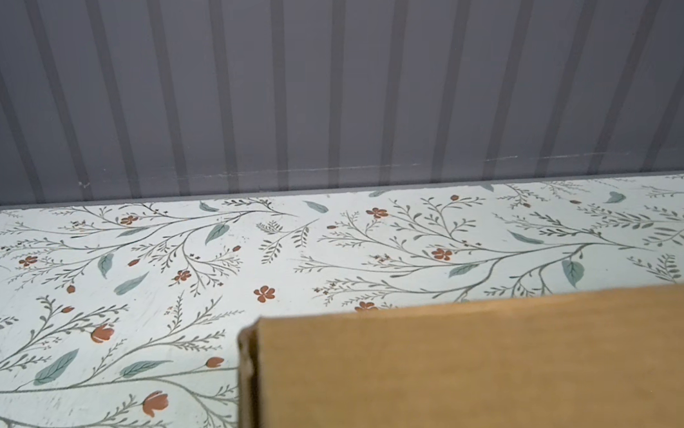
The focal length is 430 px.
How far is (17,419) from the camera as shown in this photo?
213 millimetres

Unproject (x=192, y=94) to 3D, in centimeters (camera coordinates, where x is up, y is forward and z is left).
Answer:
(11.3, 42.9, 15.5)

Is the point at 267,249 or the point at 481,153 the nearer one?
the point at 267,249

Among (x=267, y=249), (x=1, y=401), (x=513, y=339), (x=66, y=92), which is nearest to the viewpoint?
(x=513, y=339)

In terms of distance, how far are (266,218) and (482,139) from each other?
0.816 feet

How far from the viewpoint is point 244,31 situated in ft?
1.348

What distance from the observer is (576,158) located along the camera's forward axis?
527mm

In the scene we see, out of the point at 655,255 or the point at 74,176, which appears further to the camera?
the point at 74,176

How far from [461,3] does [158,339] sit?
37.8cm

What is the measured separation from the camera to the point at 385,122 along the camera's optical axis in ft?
1.559

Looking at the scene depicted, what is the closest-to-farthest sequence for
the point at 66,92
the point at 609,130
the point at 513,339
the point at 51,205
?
the point at 513,339 < the point at 66,92 < the point at 51,205 < the point at 609,130

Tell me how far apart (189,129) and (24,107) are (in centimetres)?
17.3

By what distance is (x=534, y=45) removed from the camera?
461mm

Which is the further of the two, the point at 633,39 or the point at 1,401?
the point at 633,39

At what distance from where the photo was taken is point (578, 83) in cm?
48.6

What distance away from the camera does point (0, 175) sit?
0.433 metres

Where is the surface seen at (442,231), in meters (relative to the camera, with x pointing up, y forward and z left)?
(-0.016, 0.395, -0.081)

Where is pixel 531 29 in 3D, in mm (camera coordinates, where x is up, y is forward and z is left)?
(158, 454, -169)

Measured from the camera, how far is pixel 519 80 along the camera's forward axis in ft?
1.561

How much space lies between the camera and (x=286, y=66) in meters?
0.432

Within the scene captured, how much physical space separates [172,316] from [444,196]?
280mm

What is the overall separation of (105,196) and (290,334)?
476mm

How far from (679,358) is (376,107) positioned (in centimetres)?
41.4
